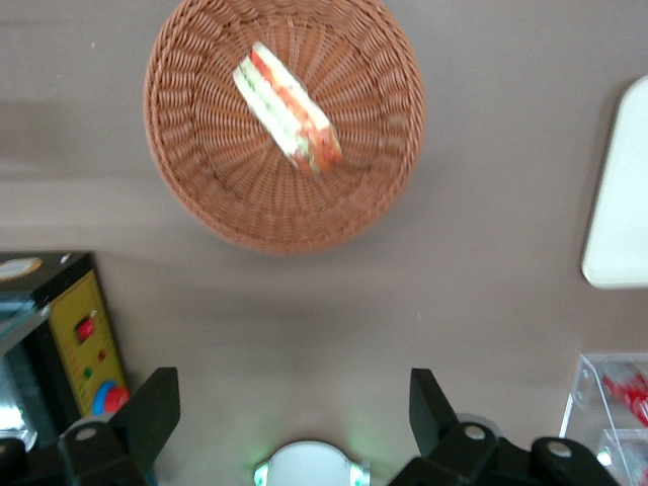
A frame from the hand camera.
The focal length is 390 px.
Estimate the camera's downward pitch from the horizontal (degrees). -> 68
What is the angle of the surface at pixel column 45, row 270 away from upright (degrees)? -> 1
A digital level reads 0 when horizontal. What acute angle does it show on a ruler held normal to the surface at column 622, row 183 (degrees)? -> 90
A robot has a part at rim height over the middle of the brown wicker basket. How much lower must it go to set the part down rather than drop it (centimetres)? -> 4
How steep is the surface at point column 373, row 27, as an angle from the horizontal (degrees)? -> 54
